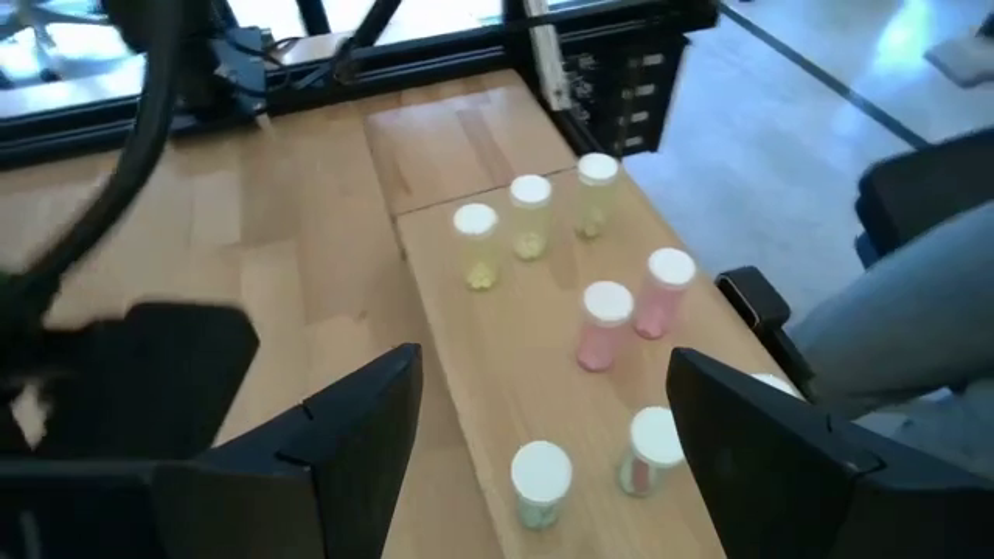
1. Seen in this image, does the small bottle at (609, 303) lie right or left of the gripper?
right
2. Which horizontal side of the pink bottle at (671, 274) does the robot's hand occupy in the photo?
left
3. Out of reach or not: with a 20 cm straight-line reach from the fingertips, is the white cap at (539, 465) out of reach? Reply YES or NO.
NO
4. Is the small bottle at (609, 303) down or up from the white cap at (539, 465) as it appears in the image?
up
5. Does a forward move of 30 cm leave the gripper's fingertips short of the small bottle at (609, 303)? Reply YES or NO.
NO
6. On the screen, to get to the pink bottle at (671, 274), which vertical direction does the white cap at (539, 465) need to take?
up
